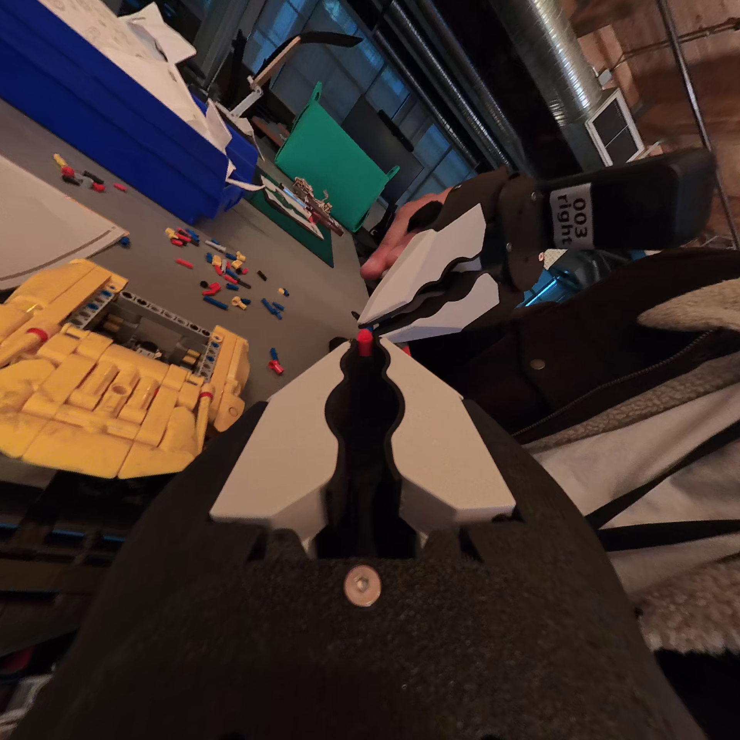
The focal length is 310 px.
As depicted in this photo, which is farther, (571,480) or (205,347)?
(571,480)

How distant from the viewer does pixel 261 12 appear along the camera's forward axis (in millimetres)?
4708

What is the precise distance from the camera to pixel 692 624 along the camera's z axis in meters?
0.176

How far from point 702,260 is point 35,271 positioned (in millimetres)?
556

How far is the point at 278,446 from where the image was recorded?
3.11 inches

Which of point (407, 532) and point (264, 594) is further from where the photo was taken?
point (407, 532)

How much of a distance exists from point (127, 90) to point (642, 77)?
4946 millimetres

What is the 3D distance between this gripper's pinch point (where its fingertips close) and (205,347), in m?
0.135

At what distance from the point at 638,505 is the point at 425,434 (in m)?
0.260

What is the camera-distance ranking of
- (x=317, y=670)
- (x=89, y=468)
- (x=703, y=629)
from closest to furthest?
(x=317, y=670) → (x=89, y=468) → (x=703, y=629)

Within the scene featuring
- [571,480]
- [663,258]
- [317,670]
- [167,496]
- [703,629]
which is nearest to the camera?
[317,670]

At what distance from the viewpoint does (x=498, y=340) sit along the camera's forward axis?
1.261 ft

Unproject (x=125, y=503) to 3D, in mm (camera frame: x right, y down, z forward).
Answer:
(-96, 53, 122)

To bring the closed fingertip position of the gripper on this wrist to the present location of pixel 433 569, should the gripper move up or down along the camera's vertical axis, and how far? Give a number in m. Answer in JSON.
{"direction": "down", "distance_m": 0.048}

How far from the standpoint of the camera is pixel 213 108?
0.356 meters

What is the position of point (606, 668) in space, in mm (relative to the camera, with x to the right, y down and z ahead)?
(32, 40, 42)

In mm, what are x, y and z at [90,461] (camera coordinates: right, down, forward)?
(-92, 30, 102)

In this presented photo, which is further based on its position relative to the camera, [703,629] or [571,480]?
[571,480]

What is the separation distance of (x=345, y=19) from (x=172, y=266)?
23.208 feet

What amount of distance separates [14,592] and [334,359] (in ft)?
0.380

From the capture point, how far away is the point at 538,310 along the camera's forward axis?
383 millimetres

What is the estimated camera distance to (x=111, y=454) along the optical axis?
0.352ft

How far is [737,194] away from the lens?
323.9cm

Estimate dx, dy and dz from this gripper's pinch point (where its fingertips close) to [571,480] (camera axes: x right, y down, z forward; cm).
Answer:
(17.3, 11.0, 11.4)

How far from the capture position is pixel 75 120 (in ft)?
1.078

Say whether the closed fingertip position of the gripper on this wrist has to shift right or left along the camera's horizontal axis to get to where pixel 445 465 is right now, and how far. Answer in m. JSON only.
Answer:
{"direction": "right", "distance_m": 0.018}
